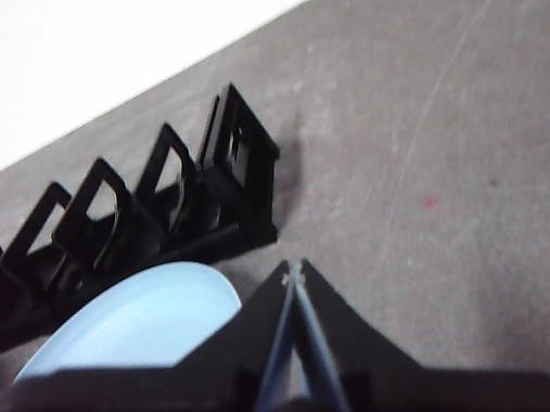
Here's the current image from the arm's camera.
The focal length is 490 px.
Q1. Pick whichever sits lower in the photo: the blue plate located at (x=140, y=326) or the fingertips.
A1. The blue plate located at (x=140, y=326).

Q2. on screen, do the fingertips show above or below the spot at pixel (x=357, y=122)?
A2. Below.

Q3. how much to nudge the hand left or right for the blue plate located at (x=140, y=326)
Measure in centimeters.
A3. Left by 10.4 cm.

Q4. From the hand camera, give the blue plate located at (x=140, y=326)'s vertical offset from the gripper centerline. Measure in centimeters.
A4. Down by 14.2 cm.

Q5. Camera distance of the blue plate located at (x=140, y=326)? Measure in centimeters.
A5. Roughly 33.3 cm.

